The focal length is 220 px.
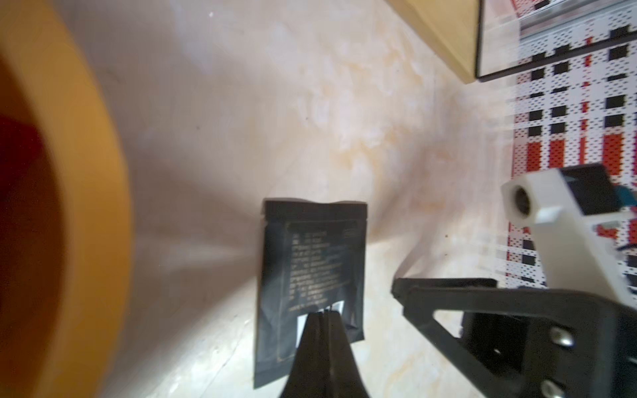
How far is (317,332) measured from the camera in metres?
0.08

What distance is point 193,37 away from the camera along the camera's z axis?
0.281 ft

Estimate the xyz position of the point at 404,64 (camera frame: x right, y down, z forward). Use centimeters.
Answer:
(6.7, -10.0, 18.1)

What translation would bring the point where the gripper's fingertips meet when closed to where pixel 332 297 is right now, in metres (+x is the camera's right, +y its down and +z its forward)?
(0.007, 0.008, 0.045)

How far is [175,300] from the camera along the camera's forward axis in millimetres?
87

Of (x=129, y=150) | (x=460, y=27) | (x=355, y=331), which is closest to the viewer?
(x=129, y=150)

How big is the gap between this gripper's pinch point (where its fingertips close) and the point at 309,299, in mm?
35

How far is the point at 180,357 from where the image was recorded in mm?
90

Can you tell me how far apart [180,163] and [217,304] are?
5.8cm

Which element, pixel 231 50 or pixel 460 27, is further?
pixel 460 27

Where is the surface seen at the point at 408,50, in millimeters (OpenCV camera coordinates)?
(72, -113, 184)

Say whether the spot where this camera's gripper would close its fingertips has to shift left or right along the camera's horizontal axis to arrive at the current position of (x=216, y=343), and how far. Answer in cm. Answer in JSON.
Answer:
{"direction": "left", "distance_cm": 4.6}

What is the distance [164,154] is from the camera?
8.2 cm

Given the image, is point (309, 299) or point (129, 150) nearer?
point (129, 150)

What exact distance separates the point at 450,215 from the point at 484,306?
0.537 feet

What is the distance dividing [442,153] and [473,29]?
0.14 meters

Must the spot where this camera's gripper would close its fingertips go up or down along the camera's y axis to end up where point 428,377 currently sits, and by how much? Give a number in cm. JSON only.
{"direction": "down", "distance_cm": 13.4}

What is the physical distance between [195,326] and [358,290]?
100 mm

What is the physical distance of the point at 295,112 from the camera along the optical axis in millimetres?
116

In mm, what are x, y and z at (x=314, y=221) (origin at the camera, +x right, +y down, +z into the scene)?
(-4, 13, 127)

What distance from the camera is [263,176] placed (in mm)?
107

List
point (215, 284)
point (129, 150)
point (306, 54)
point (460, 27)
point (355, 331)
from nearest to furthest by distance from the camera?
1. point (129, 150)
2. point (215, 284)
3. point (306, 54)
4. point (355, 331)
5. point (460, 27)

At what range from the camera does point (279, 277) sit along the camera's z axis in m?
0.12

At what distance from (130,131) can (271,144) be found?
52 mm

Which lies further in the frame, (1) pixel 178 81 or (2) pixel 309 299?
(2) pixel 309 299

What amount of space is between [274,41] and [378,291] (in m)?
0.17

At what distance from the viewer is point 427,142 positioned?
21.3 cm
